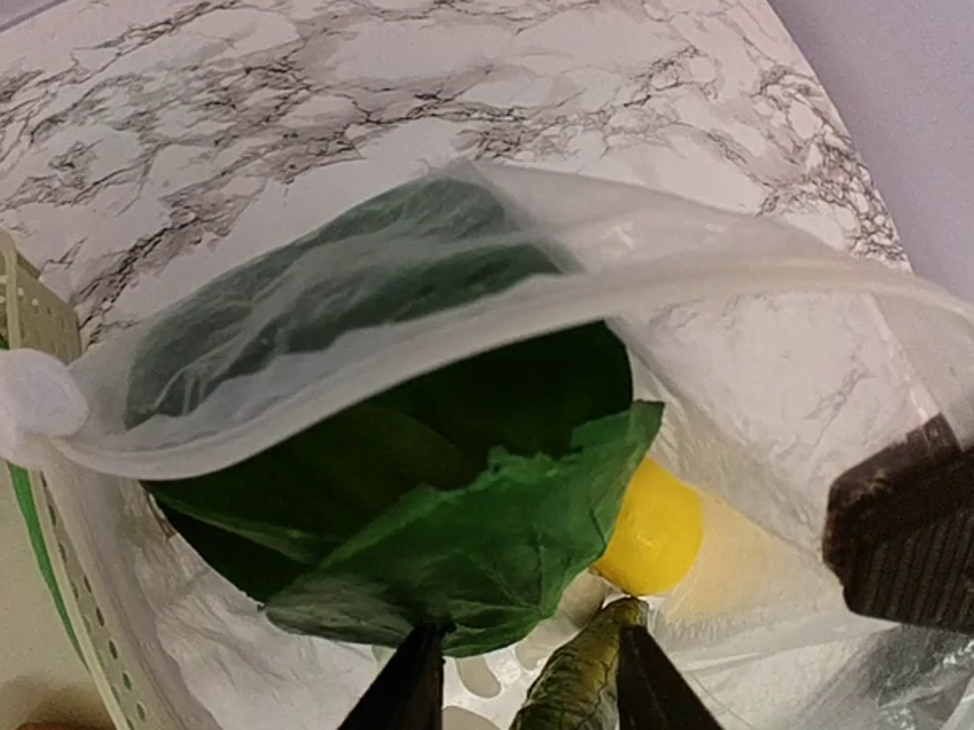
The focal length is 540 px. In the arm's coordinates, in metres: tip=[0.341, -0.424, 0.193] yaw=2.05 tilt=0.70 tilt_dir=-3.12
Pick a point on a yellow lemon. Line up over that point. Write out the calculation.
Yellow lemon: at (659, 531)
Spot straight below the gripper: (408, 541)
Offset right in the image ~ 0.107 m
Offset up in the image ~ 0.005 m
Image right, in the arm's axes = (cos(yaw), sin(yaw)) = (cos(2.05), sin(2.05)) = (-0.461, 0.887)
Image up, in the arm's axes = (-sin(yaw), cos(yaw)) = (-0.887, -0.461)
Move = offset right * image right + offset up * image up = 0.107 * (-0.461, 0.887) + 0.005 * (-0.887, -0.461) = (-0.054, 0.093) m
Target = tip + move = (0.341, -0.424) + (-0.054, 0.093) = (0.287, -0.331) m
Length of the move = sqrt((-0.054)**2 + 0.093**2) = 0.108 m
Lined up before moving (within 0.02 m)? 0.108 >= 0.02, so no
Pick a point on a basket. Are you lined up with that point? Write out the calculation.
Basket: at (98, 560)
Spot straight below the gripper: (408, 541)
Offset right in the image ~ -0.146 m
Offset up in the image ~ -0.009 m
Image right, in the arm's axes = (cos(yaw), sin(yaw)) = (cos(2.05), sin(2.05)) = (-0.461, 0.887)
Image up, in the arm's axes = (-sin(yaw), cos(yaw)) = (-0.887, -0.461)
Move = offset right * image right + offset up * image up = -0.146 * (-0.461, 0.887) + (-0.009) * (-0.887, -0.461) = (0.075, -0.125) m
Target = tip + move = (0.341, -0.424) + (0.075, -0.125) = (0.416, -0.549) m
Length of the move = sqrt(0.075**2 + (-0.125)**2) = 0.146 m
Lined up (within 0.02 m)? 0.146 >= 0.02, so no
